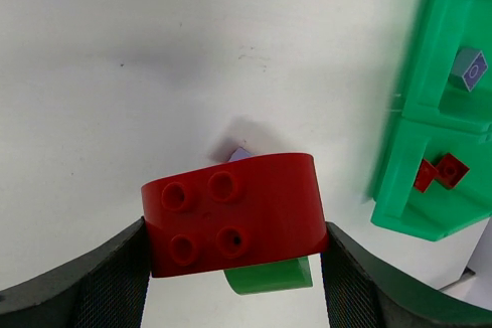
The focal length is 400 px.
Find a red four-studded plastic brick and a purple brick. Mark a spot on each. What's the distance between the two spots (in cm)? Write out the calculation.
Red four-studded plastic brick: at (251, 211), depth: about 11.5 cm
Purple brick: at (470, 63), depth: about 38.7 cm
Gap across the image: about 24.9 cm
Depth gap = 38.7 - 11.5 = 27.2 cm
Distance = sqrt(gap across the image^2 + depth gap^2) = sqrt(24.9^2 + 27.2^2) = 36.9 cm
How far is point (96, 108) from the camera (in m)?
0.23
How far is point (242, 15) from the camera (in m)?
0.26
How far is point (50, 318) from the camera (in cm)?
7.3
